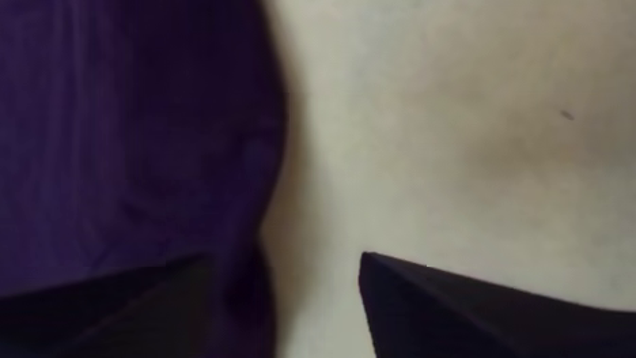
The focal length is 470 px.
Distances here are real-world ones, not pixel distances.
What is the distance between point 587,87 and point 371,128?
0.06 metres

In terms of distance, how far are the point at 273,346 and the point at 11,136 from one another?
0.19 meters

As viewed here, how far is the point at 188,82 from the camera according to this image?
156 mm

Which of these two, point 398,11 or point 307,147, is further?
point 307,147

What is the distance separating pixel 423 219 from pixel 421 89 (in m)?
0.04

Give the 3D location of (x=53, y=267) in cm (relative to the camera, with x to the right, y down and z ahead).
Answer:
(-15.8, 5.6, 24.7)

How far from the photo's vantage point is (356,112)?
13.7cm

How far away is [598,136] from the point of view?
10.8 centimetres

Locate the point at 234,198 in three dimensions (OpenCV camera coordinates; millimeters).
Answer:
(-29, 7, 162)

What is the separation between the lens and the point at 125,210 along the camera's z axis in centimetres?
18.7

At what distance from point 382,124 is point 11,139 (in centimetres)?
22.2

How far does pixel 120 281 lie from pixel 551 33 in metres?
0.11

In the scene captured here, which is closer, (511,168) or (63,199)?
(511,168)

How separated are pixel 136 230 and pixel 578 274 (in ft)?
0.55

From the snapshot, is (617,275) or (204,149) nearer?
(617,275)

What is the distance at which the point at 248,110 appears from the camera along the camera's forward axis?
0.15 metres

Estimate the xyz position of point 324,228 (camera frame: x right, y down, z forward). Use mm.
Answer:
(2, 16, 153)

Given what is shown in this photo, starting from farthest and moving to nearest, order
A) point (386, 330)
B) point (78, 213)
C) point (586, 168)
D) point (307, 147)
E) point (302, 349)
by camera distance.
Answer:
point (78, 213)
point (302, 349)
point (307, 147)
point (586, 168)
point (386, 330)

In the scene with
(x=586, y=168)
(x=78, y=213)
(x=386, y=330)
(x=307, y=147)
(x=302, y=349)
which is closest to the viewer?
(x=386, y=330)

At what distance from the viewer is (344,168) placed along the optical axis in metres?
0.14

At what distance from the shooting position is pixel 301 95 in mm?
144

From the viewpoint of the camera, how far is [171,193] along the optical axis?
6.85 inches

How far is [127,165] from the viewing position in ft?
0.58
